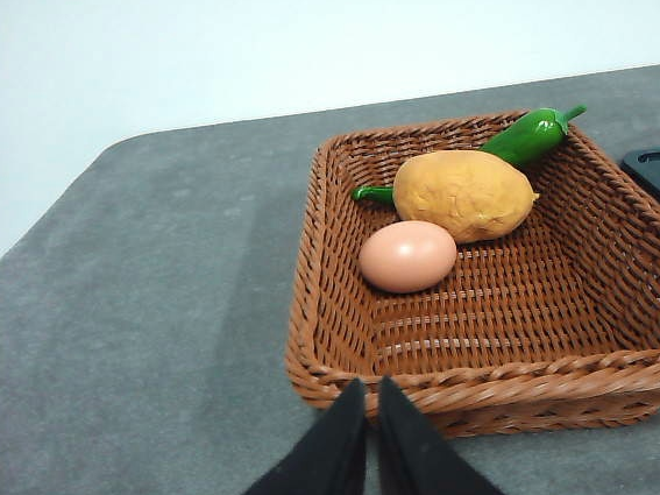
[request] If the arm picks up objects in order from the left of the image to the right, which does it grab first, the pale pink egg-shaped fruit seen at (405,256) or the green chili pepper seen at (540,128)?
(A) the green chili pepper
(B) the pale pink egg-shaped fruit
[reply] (B)
[request] Which side edge of the image is the green chili pepper seen at (540,128) not nearer to than the pale pink egg-shaped fruit seen at (405,256), left or right?
(A) left
(B) right
[reply] (A)
